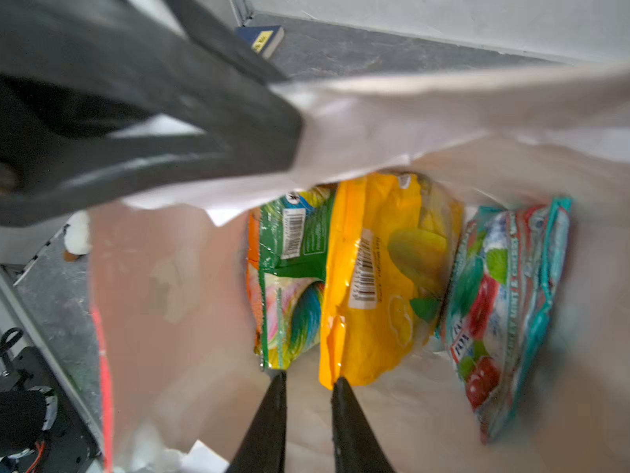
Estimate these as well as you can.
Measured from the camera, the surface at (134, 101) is 5 cm away.
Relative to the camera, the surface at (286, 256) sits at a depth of 20 cm.
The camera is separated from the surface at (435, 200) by 21 cm.
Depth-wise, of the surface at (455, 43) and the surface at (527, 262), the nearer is the surface at (527, 262).
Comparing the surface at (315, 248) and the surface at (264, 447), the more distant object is the surface at (315, 248).
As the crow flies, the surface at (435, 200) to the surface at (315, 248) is 10 cm.
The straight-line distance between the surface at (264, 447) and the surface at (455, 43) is 56 cm.
